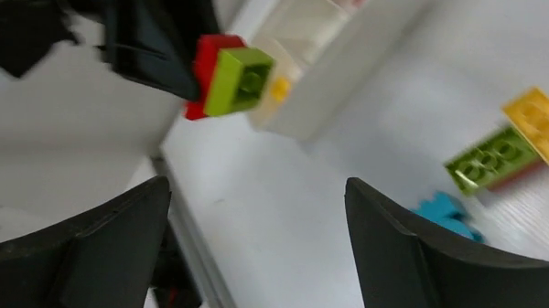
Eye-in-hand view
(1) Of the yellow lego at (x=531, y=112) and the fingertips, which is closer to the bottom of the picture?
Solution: the fingertips
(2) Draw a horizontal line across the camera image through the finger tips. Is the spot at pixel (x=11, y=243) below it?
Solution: yes
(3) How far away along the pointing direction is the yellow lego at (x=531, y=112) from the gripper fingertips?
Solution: about 0.120 meters
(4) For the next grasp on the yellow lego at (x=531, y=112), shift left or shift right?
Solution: right
